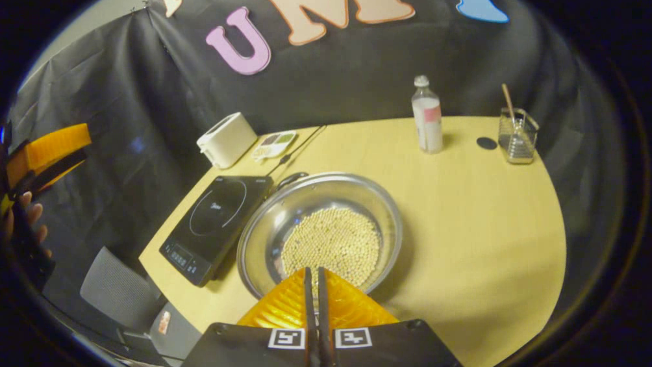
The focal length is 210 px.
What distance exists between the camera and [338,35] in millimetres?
429

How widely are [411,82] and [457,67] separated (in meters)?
0.15

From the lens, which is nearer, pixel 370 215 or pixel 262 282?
pixel 262 282

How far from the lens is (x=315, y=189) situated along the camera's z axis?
0.37m

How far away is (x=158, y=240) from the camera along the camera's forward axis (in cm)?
50.3

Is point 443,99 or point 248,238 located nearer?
point 248,238

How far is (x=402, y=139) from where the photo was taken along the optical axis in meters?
0.51

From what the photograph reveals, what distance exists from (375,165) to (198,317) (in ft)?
1.76

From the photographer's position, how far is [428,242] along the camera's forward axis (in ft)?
0.95

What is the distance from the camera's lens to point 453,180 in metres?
0.36

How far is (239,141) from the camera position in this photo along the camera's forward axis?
0.73 meters

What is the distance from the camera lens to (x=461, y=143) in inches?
17.15

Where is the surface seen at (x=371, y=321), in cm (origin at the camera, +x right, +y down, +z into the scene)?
(2.3, 7.5, 7.8)

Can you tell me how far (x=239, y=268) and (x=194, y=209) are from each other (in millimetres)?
284

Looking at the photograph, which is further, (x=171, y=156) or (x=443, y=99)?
(x=171, y=156)

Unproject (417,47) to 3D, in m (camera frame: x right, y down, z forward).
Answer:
(0.244, -0.397, 0.389)

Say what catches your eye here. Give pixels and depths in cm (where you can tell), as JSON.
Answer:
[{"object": "toaster", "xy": [226, 139], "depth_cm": 68.0}, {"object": "small divided dish", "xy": [275, 145], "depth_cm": 66.7}, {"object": "table", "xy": [478, 219], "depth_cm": 28.4}, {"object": "glass cup", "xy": [516, 136]}, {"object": "cooktop", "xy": [217, 219], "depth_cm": 39.9}, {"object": "dark handle", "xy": [292, 178]}]

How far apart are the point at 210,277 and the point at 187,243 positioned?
0.12 meters
